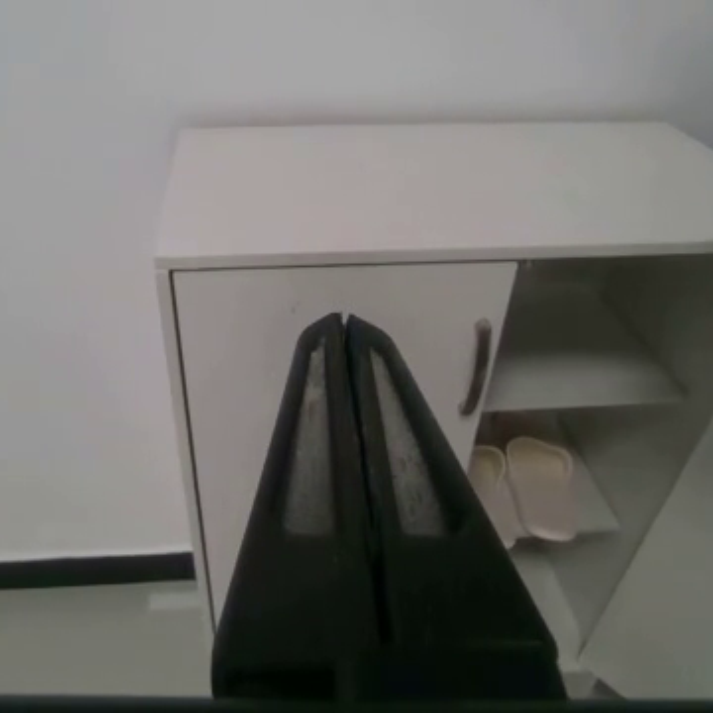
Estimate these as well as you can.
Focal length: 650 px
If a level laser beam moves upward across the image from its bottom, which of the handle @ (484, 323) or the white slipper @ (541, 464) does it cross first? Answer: the white slipper
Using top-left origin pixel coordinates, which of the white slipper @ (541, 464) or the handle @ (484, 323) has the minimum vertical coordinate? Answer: the handle
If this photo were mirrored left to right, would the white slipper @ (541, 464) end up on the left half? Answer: yes
